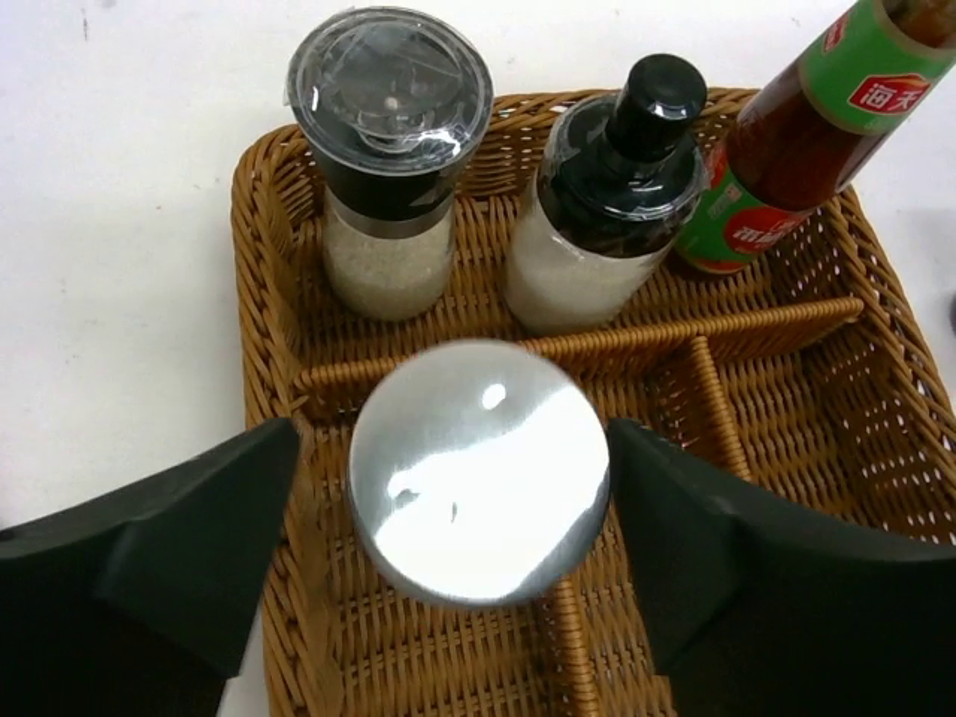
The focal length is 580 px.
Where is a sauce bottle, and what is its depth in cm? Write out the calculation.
Location: (798, 142)
Opposite edges: (769, 85), (860, 167)
Size in the image = √((860 − 769)² + (167 − 85)²) = 122 px
Real size ≈ 4.6 cm
Depth = focal length × real size / size in the image = 580 × 4.6 / 122 = 21.9 cm
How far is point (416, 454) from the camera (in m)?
0.125
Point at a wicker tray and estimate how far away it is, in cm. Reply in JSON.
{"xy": [787, 372], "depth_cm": 30.8}
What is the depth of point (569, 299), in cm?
25.3
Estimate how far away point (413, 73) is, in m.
0.179
